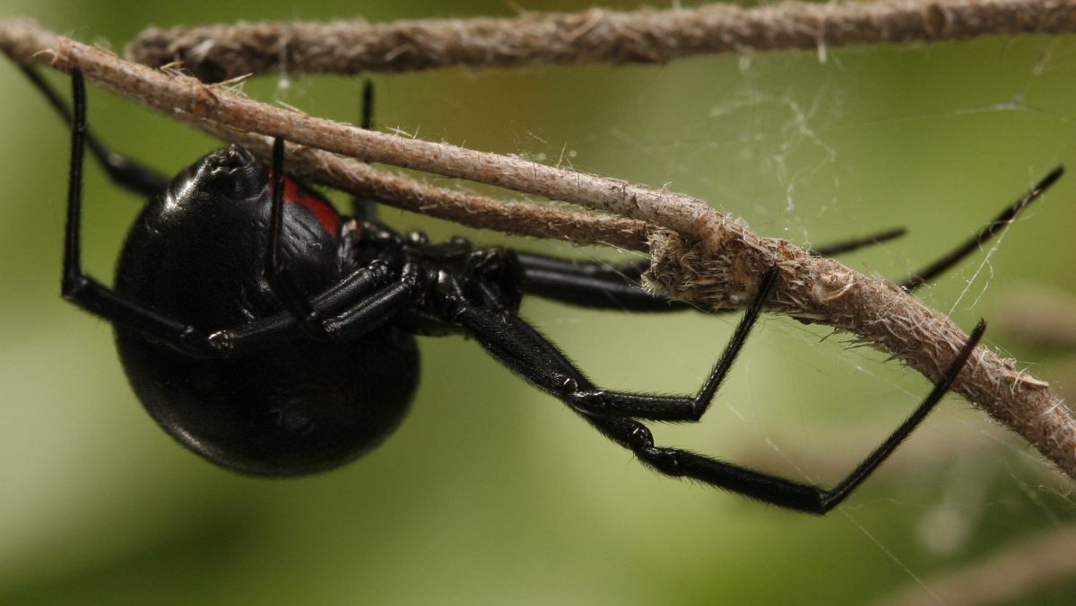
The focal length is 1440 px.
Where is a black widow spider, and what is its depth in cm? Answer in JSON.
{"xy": [348, 317], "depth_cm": 5.0}
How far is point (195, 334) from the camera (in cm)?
4.8
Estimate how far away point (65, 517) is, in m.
0.061
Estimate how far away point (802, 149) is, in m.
0.067
